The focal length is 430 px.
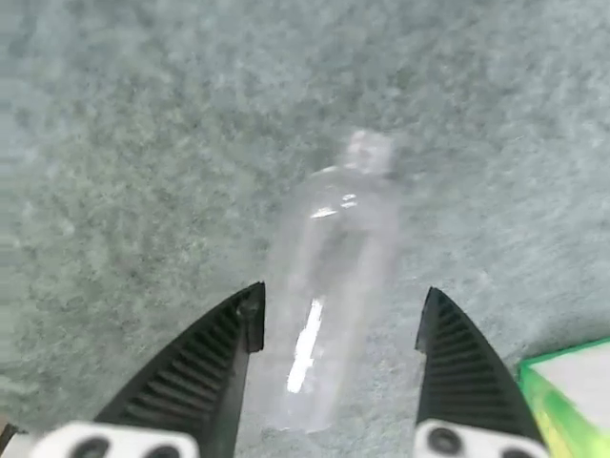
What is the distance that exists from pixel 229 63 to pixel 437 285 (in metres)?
0.13

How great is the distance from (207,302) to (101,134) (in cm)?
7.8

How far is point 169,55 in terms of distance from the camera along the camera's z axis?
0.15m

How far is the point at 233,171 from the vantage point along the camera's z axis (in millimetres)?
170

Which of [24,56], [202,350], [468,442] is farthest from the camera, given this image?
[24,56]

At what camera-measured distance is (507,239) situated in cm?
20.5

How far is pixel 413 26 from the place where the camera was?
169 mm

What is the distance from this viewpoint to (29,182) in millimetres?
156

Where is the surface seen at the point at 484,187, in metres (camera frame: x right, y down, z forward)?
(0.077, -0.019, 0.195)

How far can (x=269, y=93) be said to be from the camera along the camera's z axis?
16.5cm

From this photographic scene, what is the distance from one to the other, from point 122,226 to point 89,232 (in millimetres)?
12

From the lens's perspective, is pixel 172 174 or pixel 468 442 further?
pixel 172 174

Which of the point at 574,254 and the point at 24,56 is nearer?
the point at 24,56

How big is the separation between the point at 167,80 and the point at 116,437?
0.12 meters

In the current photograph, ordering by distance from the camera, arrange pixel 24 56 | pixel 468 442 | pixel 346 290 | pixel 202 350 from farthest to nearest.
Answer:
pixel 346 290 > pixel 24 56 > pixel 202 350 > pixel 468 442

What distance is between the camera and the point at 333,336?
200 millimetres

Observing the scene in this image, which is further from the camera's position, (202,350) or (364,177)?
(364,177)

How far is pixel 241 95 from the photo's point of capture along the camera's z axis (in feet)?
0.54

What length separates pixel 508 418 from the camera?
0.08m

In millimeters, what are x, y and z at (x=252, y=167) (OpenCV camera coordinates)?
(-25, -25, 171)

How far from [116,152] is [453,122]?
0.14m

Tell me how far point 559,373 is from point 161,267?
0.19 meters

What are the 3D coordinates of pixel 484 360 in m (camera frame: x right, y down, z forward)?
(0.038, 0.029, 0.095)
